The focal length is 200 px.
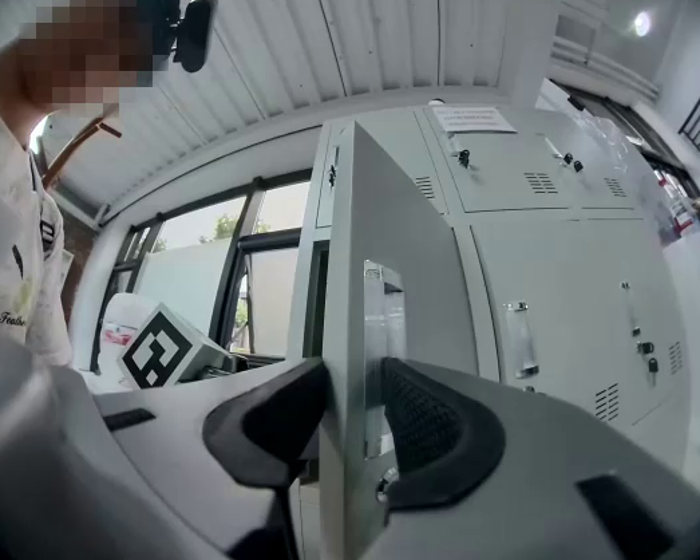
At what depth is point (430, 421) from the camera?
69 mm

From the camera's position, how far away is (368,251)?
4.85 inches

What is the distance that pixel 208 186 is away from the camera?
1.700 meters

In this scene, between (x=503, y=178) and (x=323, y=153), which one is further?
(x=323, y=153)

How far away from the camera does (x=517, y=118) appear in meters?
0.380

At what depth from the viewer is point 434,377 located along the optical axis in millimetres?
83

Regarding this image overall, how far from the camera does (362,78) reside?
107.5 centimetres

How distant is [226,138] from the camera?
1396 millimetres

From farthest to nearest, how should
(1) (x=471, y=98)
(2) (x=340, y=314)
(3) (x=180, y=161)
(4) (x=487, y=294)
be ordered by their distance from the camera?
(3) (x=180, y=161) → (1) (x=471, y=98) → (4) (x=487, y=294) → (2) (x=340, y=314)

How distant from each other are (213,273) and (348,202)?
5.596ft

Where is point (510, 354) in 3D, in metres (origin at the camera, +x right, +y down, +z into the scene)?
(0.224, 0.110, 0.234)

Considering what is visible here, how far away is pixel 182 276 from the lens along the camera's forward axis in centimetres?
153.3

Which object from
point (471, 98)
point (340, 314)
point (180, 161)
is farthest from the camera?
point (180, 161)

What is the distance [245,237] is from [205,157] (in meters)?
0.996

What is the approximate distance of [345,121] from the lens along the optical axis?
522 mm

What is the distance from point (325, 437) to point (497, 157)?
1.853 feet

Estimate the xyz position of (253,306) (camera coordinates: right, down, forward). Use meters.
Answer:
(-0.689, 0.195, 1.378)

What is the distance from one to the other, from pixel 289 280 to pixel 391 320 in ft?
4.252

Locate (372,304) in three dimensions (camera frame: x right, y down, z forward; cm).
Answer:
(1.3, 1.5, 11.9)

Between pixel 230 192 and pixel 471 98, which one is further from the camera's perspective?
pixel 230 192

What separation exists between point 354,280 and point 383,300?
2.5cm

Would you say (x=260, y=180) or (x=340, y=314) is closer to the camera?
(x=340, y=314)

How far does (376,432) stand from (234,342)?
4.752 feet
